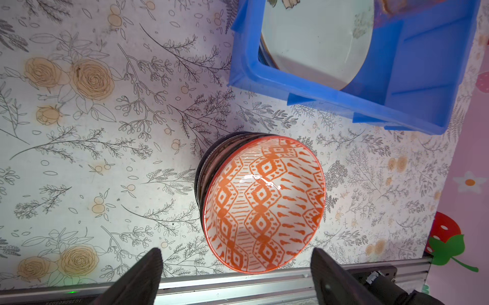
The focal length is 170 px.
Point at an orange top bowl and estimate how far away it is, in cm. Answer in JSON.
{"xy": [265, 203], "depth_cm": 20.1}
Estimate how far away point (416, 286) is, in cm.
54.3
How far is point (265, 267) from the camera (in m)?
0.161
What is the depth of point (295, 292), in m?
0.353
